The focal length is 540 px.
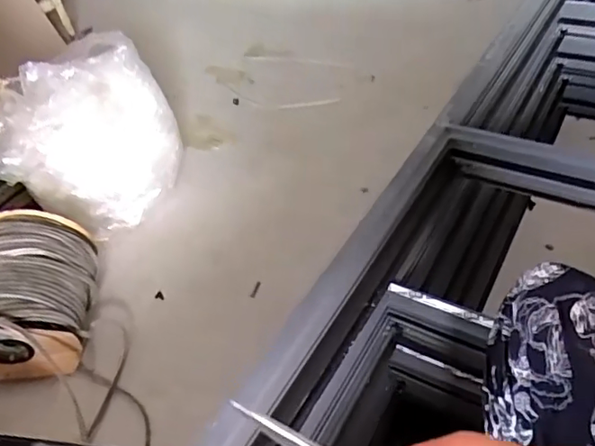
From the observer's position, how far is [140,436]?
1075 millimetres

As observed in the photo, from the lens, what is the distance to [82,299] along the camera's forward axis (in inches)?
47.96

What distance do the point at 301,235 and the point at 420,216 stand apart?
1.665 ft

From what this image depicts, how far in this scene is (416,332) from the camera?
80.0cm

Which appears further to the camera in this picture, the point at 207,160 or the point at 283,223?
the point at 207,160

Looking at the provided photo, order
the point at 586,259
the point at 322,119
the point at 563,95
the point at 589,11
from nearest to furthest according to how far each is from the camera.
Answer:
the point at 586,259, the point at 589,11, the point at 563,95, the point at 322,119

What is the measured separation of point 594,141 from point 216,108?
3.820ft

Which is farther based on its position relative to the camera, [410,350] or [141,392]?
[141,392]

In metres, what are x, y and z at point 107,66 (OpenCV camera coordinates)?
(-0.450, -0.375, 1.311)

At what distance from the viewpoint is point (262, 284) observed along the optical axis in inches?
50.80

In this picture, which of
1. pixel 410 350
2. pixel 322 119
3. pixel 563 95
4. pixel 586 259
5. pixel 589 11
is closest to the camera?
pixel 410 350

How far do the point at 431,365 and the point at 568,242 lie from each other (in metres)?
0.559

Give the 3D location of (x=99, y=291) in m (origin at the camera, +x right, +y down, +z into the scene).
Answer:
(-0.463, 0.158, 1.336)

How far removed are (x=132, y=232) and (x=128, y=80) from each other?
1.233 ft

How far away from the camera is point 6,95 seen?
53.85 inches

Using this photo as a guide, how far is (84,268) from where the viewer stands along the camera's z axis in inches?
48.03

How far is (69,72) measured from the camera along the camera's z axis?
4.274 ft

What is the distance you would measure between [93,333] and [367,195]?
71.6 cm

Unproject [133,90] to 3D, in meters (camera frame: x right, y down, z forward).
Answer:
(-0.405, -0.331, 1.365)

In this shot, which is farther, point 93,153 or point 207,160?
point 207,160

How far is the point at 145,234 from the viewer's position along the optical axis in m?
1.410

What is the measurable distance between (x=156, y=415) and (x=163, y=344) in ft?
0.530

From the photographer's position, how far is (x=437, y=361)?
0.775 m
